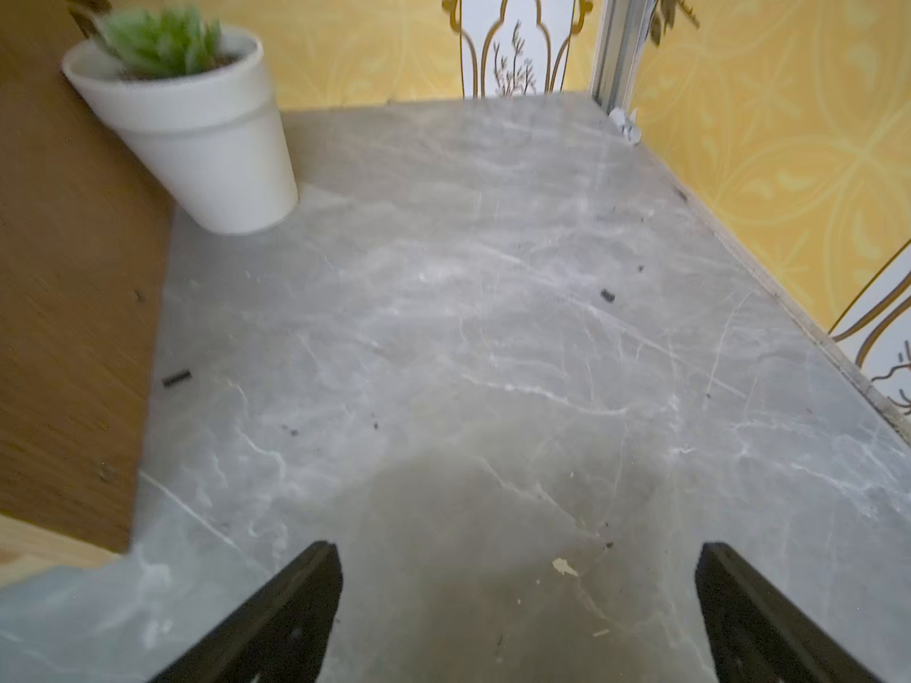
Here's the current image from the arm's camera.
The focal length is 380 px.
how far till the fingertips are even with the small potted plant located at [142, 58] Approximately 18 centimeters.
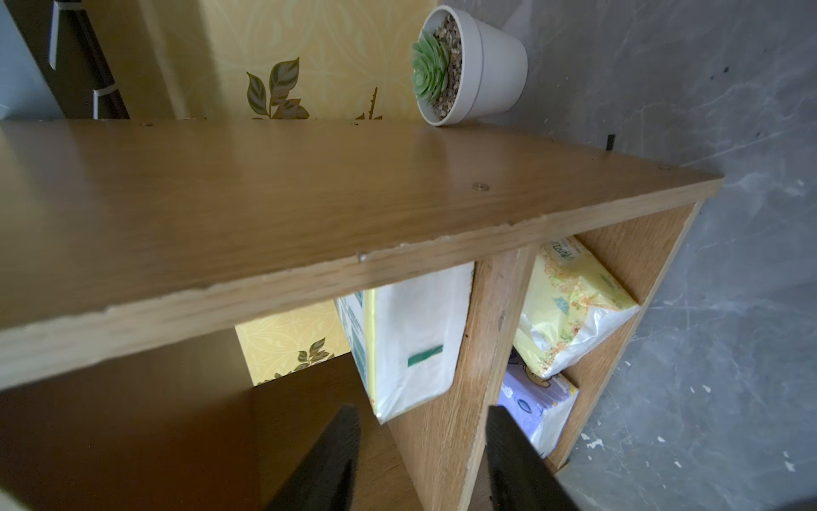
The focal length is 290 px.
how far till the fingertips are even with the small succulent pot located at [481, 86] Approximately 24 centimeters.
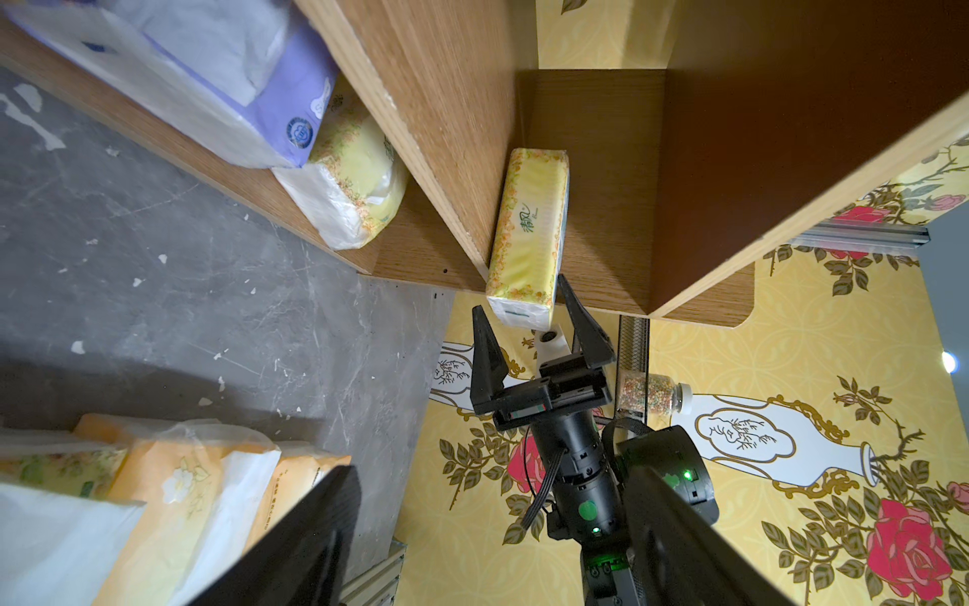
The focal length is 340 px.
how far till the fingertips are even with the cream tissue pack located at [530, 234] Approximately 19 centimeters.
